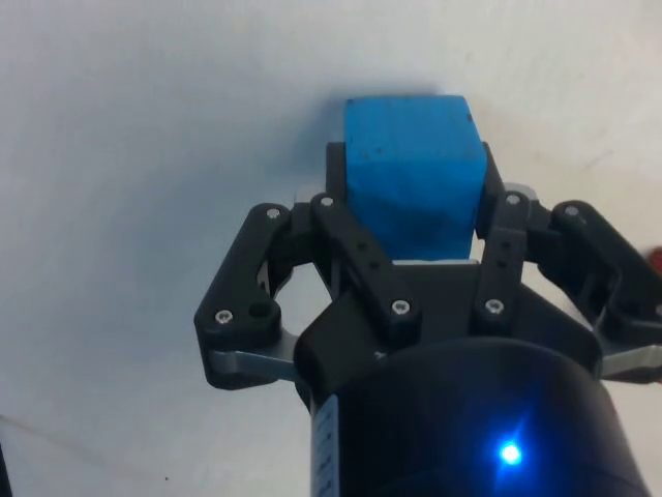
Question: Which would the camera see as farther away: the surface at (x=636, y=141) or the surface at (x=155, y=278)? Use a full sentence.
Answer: Between the surface at (x=155, y=278) and the surface at (x=636, y=141), the one that lies farther from the camera is the surface at (x=155, y=278).

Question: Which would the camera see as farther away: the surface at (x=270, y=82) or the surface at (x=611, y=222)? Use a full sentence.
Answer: Between the surface at (x=611, y=222) and the surface at (x=270, y=82), the one that lies farther from the camera is the surface at (x=611, y=222).

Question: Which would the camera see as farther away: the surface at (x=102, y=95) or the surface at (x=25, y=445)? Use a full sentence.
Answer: Between the surface at (x=25, y=445) and the surface at (x=102, y=95), the one that lies farther from the camera is the surface at (x=25, y=445).

